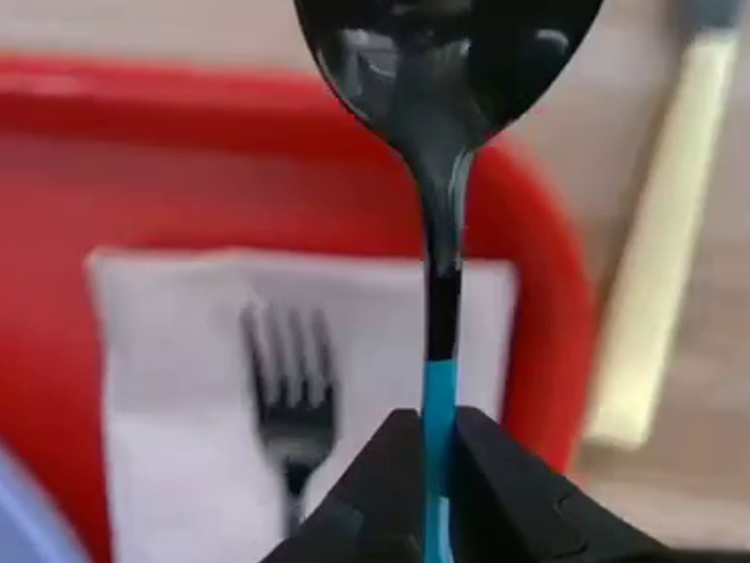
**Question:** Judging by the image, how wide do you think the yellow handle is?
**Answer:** 0.017 m

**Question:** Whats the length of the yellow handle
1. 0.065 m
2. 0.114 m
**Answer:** 2.

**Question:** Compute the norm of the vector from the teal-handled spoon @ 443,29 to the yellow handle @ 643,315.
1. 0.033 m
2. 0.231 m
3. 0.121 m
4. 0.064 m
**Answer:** 3.

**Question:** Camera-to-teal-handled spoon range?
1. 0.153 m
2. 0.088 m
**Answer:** 2.

